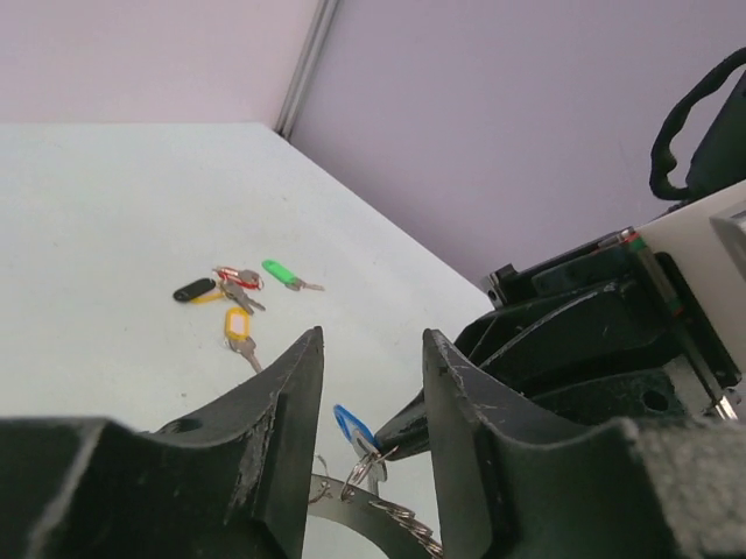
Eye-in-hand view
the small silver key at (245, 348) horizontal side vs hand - Left.
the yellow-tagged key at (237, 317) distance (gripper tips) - 37 cm.
